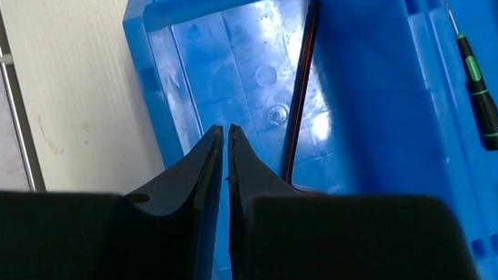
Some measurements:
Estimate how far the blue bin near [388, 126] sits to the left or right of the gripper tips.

Roughly 10.6 cm right.

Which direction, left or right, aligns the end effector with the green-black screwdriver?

I'm going with right.

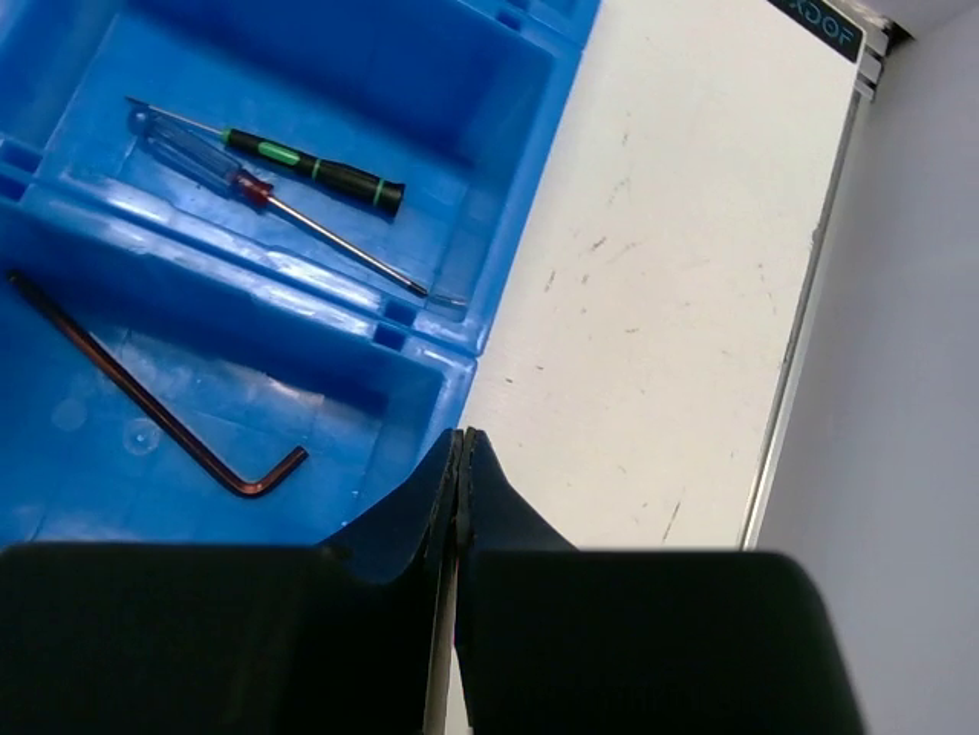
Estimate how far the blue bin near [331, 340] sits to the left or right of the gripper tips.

Roughly 5.8 cm left.

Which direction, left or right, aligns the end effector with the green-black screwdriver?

I'm going with left.

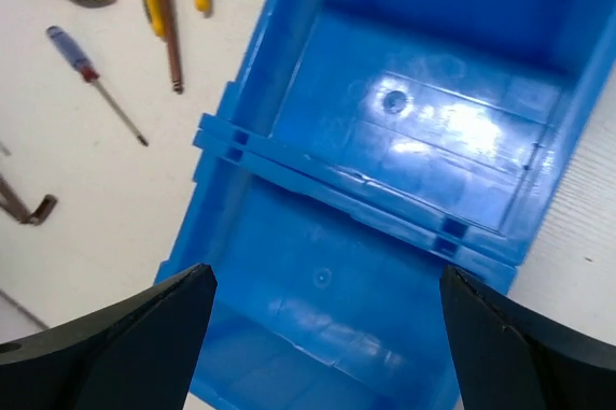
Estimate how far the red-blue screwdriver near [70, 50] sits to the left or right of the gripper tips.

Roughly 28.0 cm left.

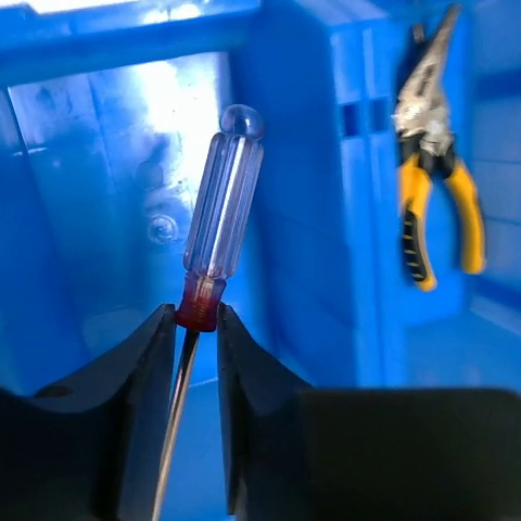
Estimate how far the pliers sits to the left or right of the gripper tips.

Roughly 13.1 cm right.

